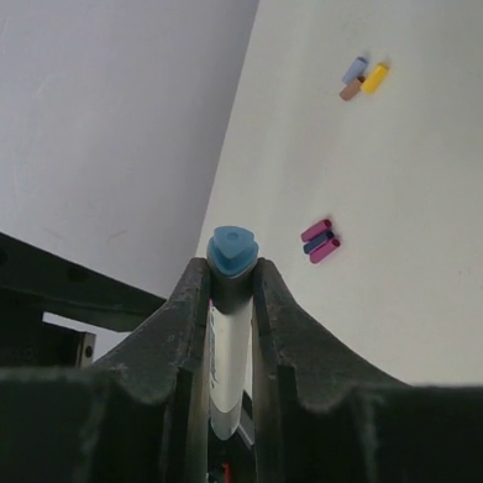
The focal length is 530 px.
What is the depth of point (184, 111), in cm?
85.1
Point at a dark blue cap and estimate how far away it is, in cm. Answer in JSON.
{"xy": [230, 246], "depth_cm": 13.1}
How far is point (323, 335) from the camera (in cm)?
9.2
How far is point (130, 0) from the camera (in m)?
0.77
